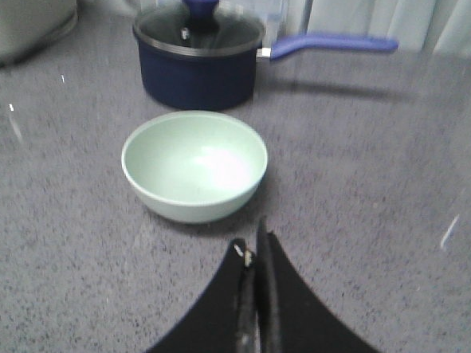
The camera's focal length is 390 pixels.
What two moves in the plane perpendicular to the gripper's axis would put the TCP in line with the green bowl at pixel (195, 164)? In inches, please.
left: 2.4 / down: 3.4
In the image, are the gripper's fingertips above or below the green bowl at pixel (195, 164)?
below
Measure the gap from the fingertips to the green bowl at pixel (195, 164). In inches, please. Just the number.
12.7
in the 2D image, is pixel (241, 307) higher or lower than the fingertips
lower
